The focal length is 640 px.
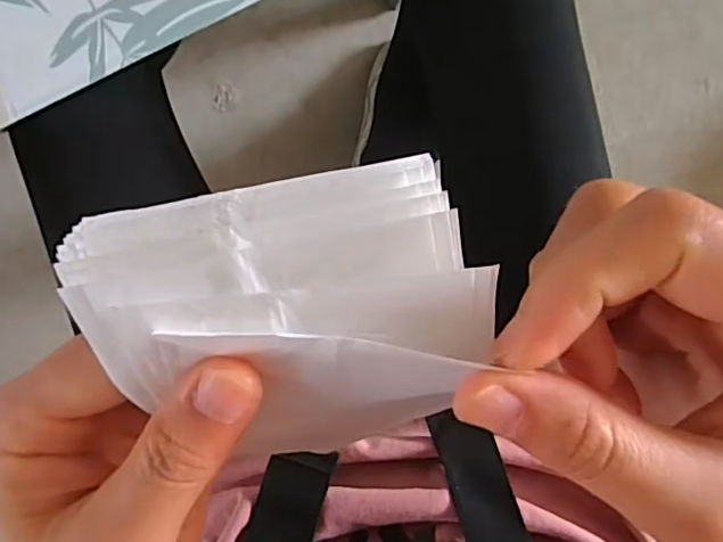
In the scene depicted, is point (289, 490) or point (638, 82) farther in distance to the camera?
point (638, 82)

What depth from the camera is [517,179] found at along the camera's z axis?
0.401m

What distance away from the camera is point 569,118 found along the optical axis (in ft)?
1.310

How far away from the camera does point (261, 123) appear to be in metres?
0.879

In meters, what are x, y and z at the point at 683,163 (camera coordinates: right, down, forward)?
(0.467, -0.156, 0.933)

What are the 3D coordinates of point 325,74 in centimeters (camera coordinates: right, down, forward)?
(-5.0, -26.8, 87.7)

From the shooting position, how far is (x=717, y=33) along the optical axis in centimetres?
91.4

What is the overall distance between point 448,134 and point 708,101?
688 millimetres

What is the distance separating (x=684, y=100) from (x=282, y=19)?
1.901ft

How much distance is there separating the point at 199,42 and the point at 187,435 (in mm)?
779

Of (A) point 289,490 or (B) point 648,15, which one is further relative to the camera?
(B) point 648,15

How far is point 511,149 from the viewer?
405mm

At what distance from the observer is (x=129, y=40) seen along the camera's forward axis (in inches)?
14.77

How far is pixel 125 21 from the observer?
37.3 centimetres

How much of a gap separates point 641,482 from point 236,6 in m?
0.346

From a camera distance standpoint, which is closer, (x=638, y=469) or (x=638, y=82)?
(x=638, y=469)

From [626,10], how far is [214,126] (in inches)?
23.53

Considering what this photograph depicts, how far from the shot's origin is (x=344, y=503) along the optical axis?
31.1cm

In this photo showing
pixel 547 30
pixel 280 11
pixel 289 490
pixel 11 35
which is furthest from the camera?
pixel 280 11

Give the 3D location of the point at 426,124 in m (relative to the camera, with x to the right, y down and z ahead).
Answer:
(0.045, -0.102, 0.447)

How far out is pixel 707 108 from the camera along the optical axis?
0.932m

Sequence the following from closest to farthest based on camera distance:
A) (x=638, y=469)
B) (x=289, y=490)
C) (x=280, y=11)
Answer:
(x=638, y=469) < (x=289, y=490) < (x=280, y=11)

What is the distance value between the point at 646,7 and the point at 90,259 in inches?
38.23
